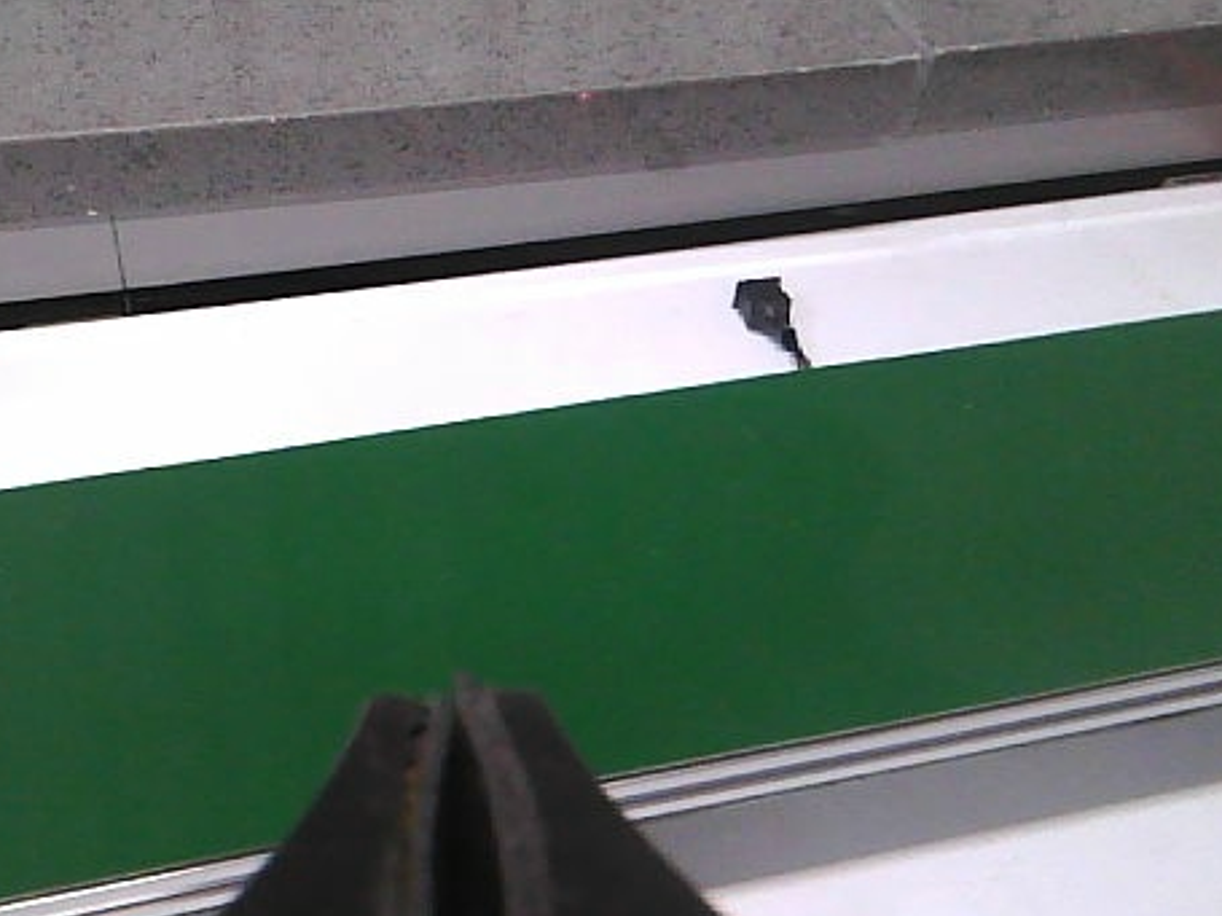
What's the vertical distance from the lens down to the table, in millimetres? 375
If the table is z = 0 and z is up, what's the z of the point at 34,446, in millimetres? 0
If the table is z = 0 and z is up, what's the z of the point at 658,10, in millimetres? 97
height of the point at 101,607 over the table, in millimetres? 68
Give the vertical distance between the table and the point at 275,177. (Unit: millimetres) 69
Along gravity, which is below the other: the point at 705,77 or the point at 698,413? point at 698,413
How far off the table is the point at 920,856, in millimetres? 0
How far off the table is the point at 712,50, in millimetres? 97
